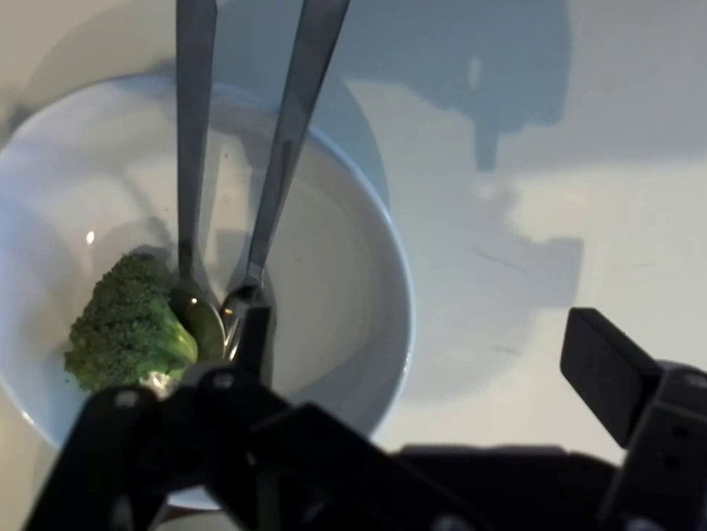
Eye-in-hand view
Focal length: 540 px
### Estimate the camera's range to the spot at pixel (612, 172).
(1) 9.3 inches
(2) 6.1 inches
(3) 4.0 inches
(1)

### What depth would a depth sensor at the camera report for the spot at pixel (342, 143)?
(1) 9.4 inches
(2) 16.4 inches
(1)

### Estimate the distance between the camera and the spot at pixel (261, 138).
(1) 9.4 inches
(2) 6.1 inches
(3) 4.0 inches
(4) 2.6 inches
(1)

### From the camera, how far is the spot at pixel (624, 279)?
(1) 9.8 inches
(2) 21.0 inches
(1)

